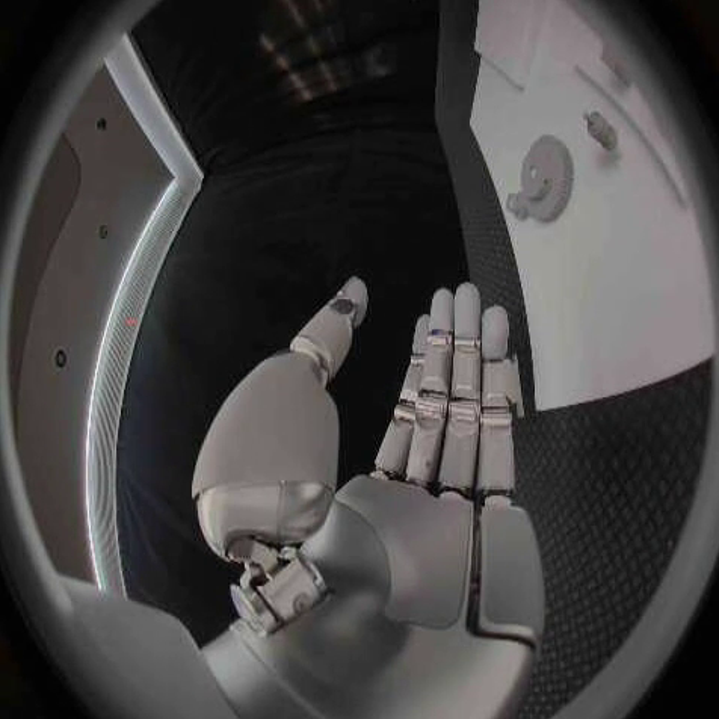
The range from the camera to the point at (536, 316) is 0.143 metres.
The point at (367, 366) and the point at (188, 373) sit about 0.818 metres from each other.
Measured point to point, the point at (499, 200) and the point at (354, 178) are 0.914 metres apart.
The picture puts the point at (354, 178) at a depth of 0.879 metres.
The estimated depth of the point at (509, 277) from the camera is 0.188 metres.
